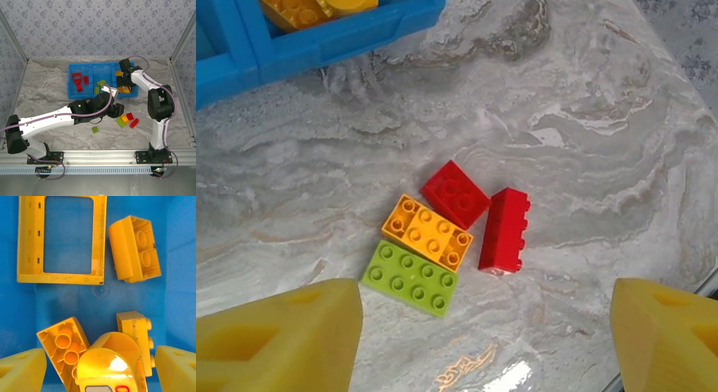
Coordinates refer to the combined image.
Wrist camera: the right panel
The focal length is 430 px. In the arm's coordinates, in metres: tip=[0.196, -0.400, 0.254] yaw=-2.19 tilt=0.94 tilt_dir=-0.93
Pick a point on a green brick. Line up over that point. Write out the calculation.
Green brick: at (412, 278)
Spot straight below the gripper: (353, 325)
Error right in the image ≈ 0.035 m
Error up in the image ≈ 0.032 m
Image right, in the arm's axes = (cos(yaw), sin(yaw)) = (cos(-2.19), sin(-2.19)) = (-0.580, -0.814)
Image up, in the arm's axes = (-sin(yaw), cos(yaw)) = (0.814, -0.580)
Move = error right × image right + error up × image up = 0.035 × (-0.580, -0.814) + 0.032 × (0.814, -0.580) = (0.006, -0.047) m
Target = tip + move = (0.196, -0.400) + (0.006, -0.047) = (0.202, -0.447) m
Distance to move = √(0.006² + (-0.047)²) = 0.047 m
Lined up before moving (within 0.02 m)? 0.047 ≥ 0.02, so no
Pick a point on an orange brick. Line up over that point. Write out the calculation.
Orange brick: at (428, 232)
Spot straight below the gripper: (353, 325)
Error right in the image ≈ 0.043 m
Error up in the image ≈ 0.065 m
Image right, in the arm's axes = (cos(yaw), sin(yaw)) = (cos(-2.19), sin(-2.19)) = (-0.580, -0.814)
Image up, in the arm's axes = (-sin(yaw), cos(yaw)) = (0.814, -0.580)
Move = error right × image right + error up × image up = 0.043 × (-0.580, -0.814) + 0.065 × (0.814, -0.580) = (0.028, -0.073) m
Target = tip + move = (0.196, -0.400) + (0.028, -0.073) = (0.224, -0.473) m
Distance to move = √(0.028² + (-0.073)²) = 0.078 m
Lined up before moving (within 0.02 m)? 0.078 ≥ 0.02, so no
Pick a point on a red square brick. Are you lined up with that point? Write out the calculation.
Red square brick: at (456, 194)
Spot straight below the gripper: (353, 325)
Error right in the image ≈ 0.063 m
Error up in the image ≈ 0.095 m
Image right, in the arm's axes = (cos(yaw), sin(yaw)) = (cos(-2.19), sin(-2.19)) = (-0.580, -0.814)
Image up, in the arm's axes = (-sin(yaw), cos(yaw)) = (0.814, -0.580)
Move = error right × image right + error up × image up = 0.063 × (-0.580, -0.814) + 0.095 × (0.814, -0.580) = (0.041, -0.106) m
Target = tip + move = (0.196, -0.400) + (0.041, -0.106) = (0.237, -0.506) m
Distance to move = √(0.041² + (-0.106)²) = 0.114 m
Lined up (within 0.02 m)? 0.114 ≥ 0.02, so no
